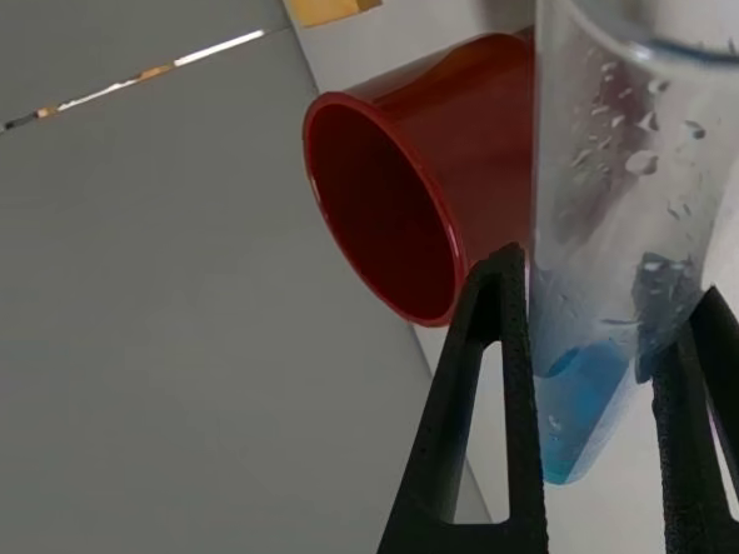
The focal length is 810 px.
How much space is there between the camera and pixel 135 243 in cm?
42.3

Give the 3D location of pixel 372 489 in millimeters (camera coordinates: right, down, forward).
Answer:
(3, 134, 512)

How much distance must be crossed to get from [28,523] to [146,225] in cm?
15.3

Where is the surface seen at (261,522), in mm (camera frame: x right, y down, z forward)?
(-59, 141, 478)

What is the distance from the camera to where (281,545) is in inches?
19.15

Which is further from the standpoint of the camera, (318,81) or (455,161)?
(318,81)

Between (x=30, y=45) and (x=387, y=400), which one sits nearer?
(x=30, y=45)

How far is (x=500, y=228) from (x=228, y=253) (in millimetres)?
236

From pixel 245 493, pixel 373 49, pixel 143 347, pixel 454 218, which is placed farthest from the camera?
pixel 245 493

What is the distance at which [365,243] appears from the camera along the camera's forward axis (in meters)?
0.299

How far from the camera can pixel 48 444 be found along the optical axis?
0.417 metres

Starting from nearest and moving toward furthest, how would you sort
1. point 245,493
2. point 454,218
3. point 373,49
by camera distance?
point 454,218 → point 373,49 → point 245,493

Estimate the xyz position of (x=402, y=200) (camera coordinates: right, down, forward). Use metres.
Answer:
(0.013, -0.028, 0.305)

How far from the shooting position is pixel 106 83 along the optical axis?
0.407m

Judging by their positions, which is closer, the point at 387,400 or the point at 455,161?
the point at 455,161

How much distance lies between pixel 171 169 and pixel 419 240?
6.85 inches

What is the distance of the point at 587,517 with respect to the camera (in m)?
0.444

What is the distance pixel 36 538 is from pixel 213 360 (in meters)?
0.116

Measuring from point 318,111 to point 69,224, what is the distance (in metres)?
0.193

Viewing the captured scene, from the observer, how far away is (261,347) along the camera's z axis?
0.462 m

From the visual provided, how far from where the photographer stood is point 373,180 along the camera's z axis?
30.1cm

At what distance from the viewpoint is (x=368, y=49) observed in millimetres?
392

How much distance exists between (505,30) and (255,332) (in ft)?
0.748
